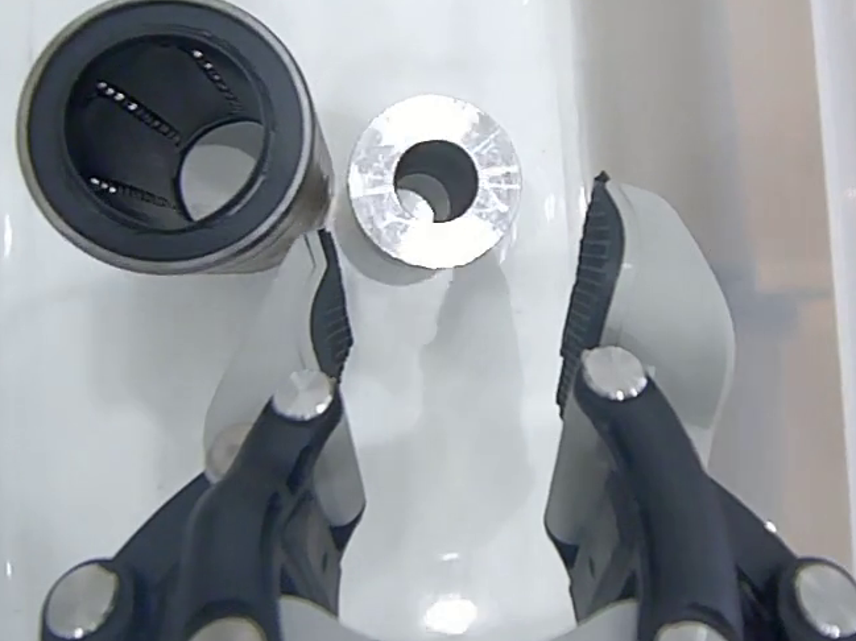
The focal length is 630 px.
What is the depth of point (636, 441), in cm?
8.0
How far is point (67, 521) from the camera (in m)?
0.17
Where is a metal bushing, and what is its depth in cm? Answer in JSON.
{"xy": [168, 122], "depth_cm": 14.6}
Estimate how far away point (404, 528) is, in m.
0.18
